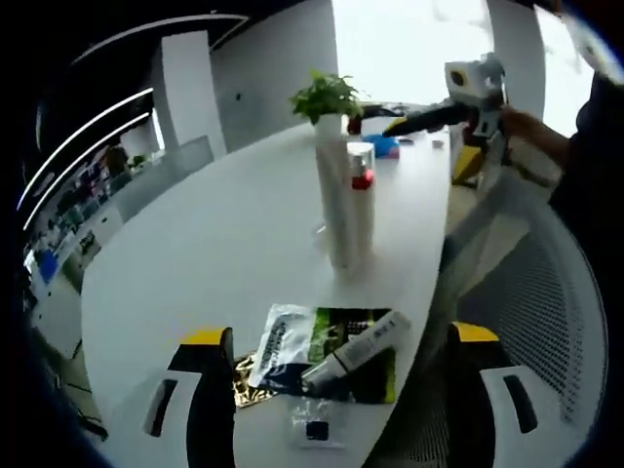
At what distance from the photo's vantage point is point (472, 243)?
0.887ft

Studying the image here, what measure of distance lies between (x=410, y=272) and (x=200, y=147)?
2.052m

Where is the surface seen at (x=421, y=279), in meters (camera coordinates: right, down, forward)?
(0.125, 0.055, 0.270)

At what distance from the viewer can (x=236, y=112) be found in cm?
243.5

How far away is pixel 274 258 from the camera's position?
0.335 meters

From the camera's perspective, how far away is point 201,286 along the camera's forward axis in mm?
299

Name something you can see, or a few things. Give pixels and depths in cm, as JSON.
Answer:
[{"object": "small tube", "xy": [356, 348], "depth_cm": 17.9}, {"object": "green sachet", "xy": [321, 352], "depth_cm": 20.6}]

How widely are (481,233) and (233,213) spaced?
525 millimetres

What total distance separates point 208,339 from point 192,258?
361 millimetres

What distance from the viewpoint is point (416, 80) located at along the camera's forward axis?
4.898ft

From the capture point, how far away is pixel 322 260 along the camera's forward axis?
32.0cm

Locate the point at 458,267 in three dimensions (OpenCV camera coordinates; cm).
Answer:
(19.5, 4.3, 27.6)

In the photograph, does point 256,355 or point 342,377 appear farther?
point 256,355

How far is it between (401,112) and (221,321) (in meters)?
1.486

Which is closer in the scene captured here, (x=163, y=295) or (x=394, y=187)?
(x=163, y=295)

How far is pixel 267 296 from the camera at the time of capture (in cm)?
27.6

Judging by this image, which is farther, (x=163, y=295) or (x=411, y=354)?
(x=163, y=295)

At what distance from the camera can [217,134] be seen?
2208 mm
